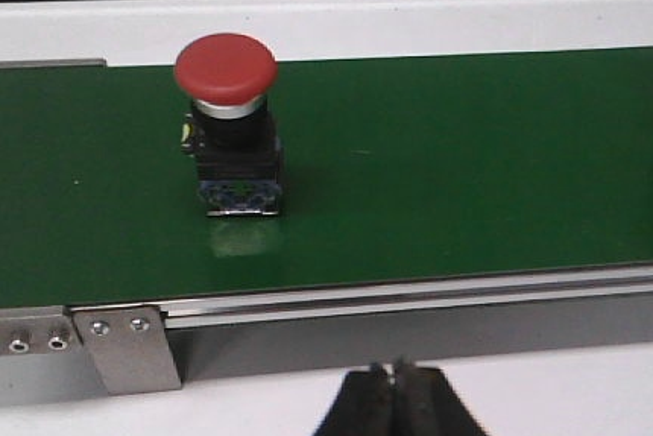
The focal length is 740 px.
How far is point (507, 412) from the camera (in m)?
0.358
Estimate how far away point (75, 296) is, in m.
0.301
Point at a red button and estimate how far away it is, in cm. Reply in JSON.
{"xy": [223, 69], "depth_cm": 28.1}
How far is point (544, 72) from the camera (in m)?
0.408
